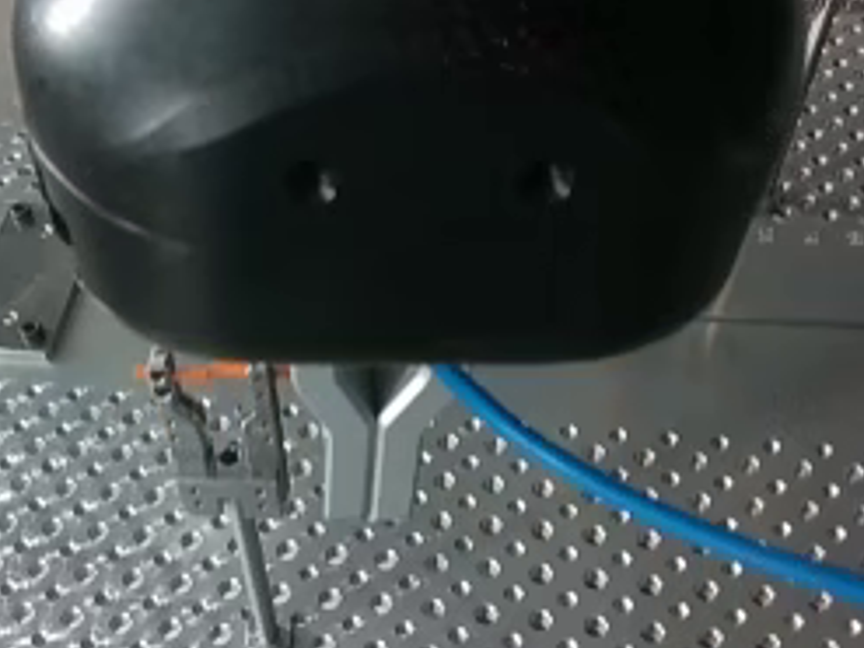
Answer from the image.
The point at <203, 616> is 0 millimetres above the table.
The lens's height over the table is 371 millimetres.
